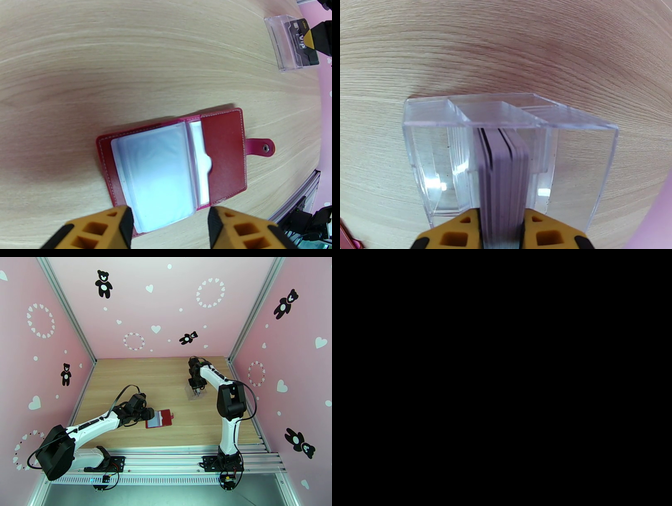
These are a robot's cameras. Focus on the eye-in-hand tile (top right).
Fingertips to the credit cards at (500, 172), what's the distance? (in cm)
It measures 4.4 centimeters.
